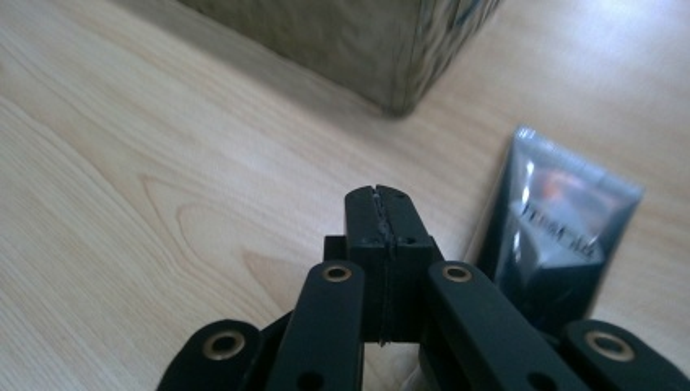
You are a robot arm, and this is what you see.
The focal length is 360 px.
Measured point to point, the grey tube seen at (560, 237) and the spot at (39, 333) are 21.7 centimeters apart.
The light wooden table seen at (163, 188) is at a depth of 17.7 centimeters.
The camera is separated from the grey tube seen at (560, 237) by 13.7 centimeters.
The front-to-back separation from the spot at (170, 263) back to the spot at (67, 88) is 5.1 centimeters.
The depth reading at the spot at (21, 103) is 20.7 centimeters.
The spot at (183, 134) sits 19.1 centimeters from the camera.
